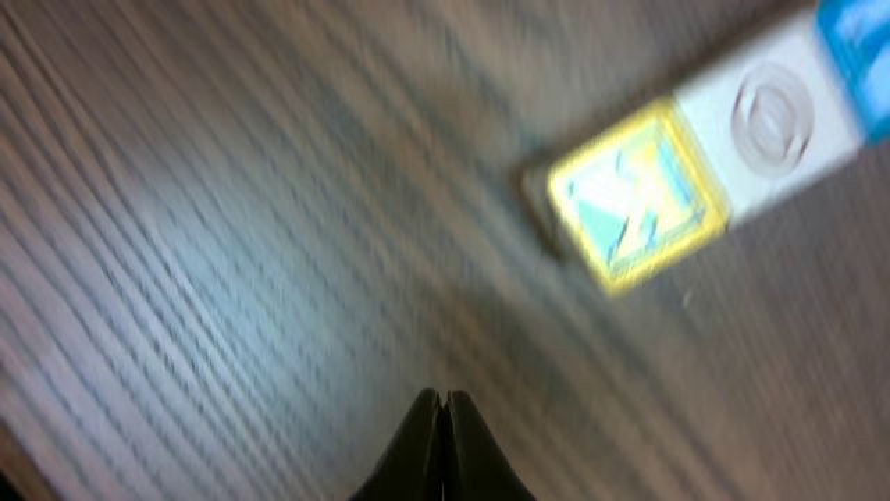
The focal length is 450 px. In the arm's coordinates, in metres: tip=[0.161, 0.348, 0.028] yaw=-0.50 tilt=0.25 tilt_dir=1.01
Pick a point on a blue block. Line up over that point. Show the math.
Blue block: pixel (864, 25)
Spot straight below the gripper: (438, 345)
Error right in the image ≈ 0.082 m
Error up in the image ≈ 0.078 m
Image right, in the arm's axes = (cos(yaw), sin(yaw)) = (cos(-0.50), sin(-0.50)) = (0.878, -0.479)
Image up, in the arm's axes = (-sin(yaw), cos(yaw)) = (0.479, 0.878)
Move = error right * image right + error up * image up = 0.082 * (0.878, -0.479) + 0.078 * (0.479, 0.878) = (0.109, 0.029) m
New position = tip + move = (0.161, 0.348) + (0.109, 0.029) = (0.270, 0.377) m
Length of the move = sqrt(0.109^2 + 0.029^2) = 0.113 m
Lined up to begin with (within 0.02 m)? 0.113 >= 0.02, so no
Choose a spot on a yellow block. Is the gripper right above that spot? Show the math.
Yellow block: pixel (634, 192)
Spot straight below the gripper: (438, 345)
Error right in the image ≈ 0.040 m
Error up in the image ≈ 0.046 m
Image right, in the arm's axes = (cos(yaw), sin(yaw)) = (cos(-0.50), sin(-0.50)) = (0.878, -0.479)
Image up, in the arm's axes = (-sin(yaw), cos(yaw)) = (0.479, 0.878)
Move = error right * image right + error up * image up = 0.040 * (0.878, -0.479) + 0.046 * (0.479, 0.878) = (0.057, 0.021) m
New position = tip + move = (0.161, 0.348) + (0.057, 0.021) = (0.218, 0.369) m
Length of the move = sqrt(0.057^2 + 0.021^2) = 0.061 m
Lined up (within 0.02 m)? 0.061 >= 0.02, so no
